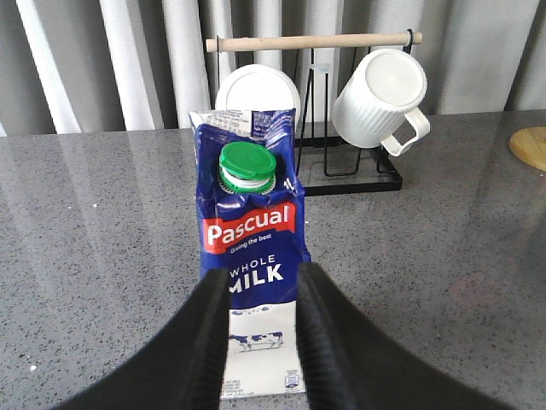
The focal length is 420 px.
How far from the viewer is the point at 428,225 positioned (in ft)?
1.542

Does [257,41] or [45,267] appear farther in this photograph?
[257,41]

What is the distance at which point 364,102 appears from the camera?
1.427 ft

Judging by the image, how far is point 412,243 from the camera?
0.446 m

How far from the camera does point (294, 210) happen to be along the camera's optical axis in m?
0.224

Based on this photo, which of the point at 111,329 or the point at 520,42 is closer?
the point at 111,329

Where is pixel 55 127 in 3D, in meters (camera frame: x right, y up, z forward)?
(-0.346, 0.093, 0.670)

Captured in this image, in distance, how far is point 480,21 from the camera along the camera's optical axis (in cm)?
63.1

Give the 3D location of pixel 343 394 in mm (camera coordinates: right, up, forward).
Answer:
(11, -33, 66)

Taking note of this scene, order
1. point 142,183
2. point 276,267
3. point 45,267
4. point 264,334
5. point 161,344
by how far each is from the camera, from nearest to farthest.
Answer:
point 161,344 → point 276,267 → point 264,334 → point 45,267 → point 142,183

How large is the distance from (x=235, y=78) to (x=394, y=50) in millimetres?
172

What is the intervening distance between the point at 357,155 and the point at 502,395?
1.063 feet

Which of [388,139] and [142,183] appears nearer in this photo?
[388,139]

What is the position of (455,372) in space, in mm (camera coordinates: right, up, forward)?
(140, -144, 325)

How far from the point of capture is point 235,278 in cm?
22.9

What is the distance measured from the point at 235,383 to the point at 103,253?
0.217 meters

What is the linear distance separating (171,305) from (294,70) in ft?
1.350

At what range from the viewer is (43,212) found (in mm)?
491

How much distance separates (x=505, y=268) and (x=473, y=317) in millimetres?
80

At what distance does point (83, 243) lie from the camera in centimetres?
44.5

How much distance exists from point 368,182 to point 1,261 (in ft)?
1.357

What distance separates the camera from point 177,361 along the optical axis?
7.0cm

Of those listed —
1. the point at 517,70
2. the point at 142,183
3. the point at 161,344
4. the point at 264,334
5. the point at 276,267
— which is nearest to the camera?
the point at 161,344
